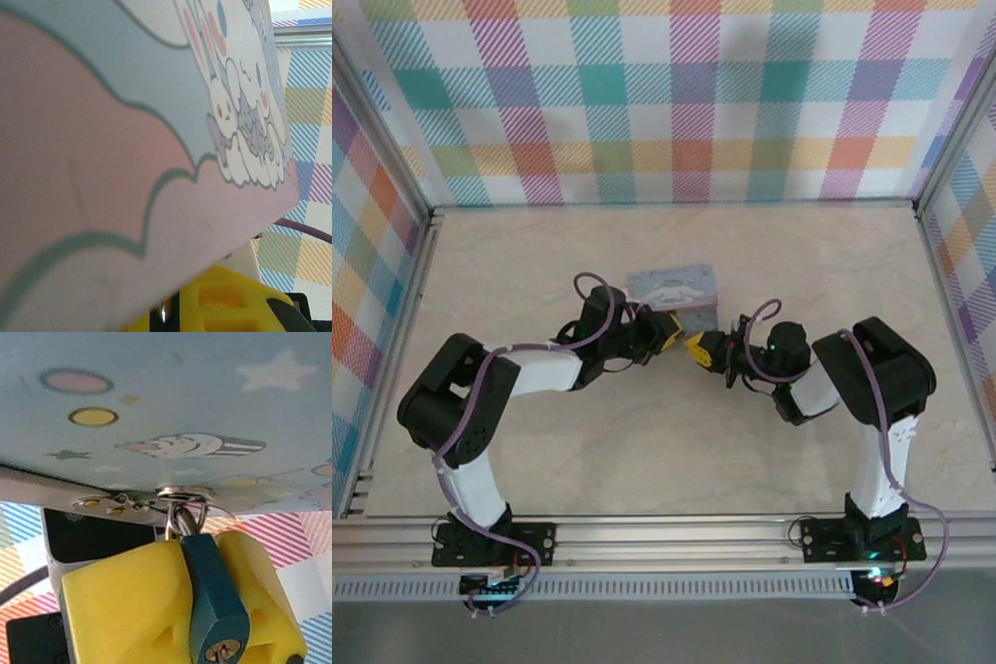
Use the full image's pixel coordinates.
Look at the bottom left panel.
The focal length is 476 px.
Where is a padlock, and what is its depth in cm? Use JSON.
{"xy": [215, 615], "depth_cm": 9.4}
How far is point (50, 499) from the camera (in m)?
0.101
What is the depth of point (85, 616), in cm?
11.0
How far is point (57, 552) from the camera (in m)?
0.176
